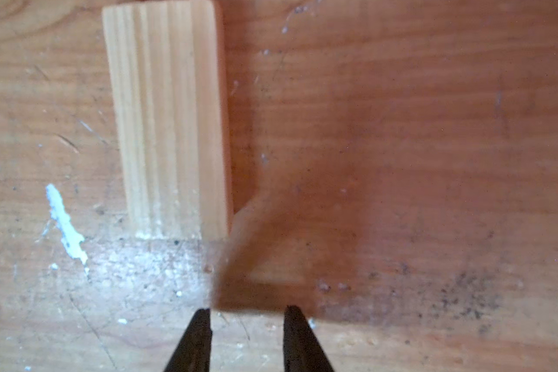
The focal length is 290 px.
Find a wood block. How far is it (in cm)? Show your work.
Position in the image: (163, 38)
Opposite edges: (117, 125), (227, 116)
Size in pixels = √((227 − 117)² + (125 − 116)²) = 110 px
Actual size ≈ 3.1 cm
Depth = focal length × actual size / size in pixels = 290 × 3.1 / 110 = 8.2 cm
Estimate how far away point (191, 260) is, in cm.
10.2
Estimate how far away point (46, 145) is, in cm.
9.8
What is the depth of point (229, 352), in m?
0.108
